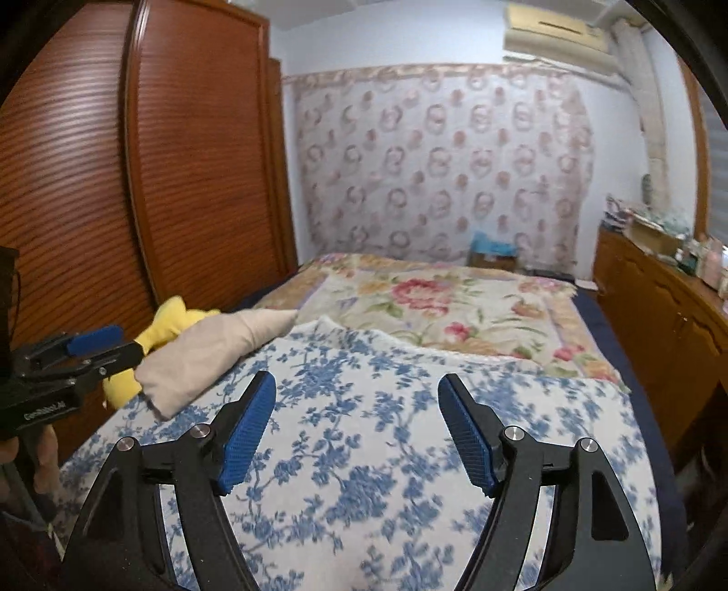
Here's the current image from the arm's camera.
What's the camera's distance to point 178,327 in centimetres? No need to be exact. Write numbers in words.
Fifty-eight centimetres.
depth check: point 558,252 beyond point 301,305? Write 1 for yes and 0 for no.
1
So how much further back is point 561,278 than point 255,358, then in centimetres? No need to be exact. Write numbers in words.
One hundred twenty-four centimetres.
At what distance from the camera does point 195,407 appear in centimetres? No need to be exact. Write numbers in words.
Thirty centimetres.
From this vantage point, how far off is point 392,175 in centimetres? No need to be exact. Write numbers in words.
One hundred ninety centimetres.
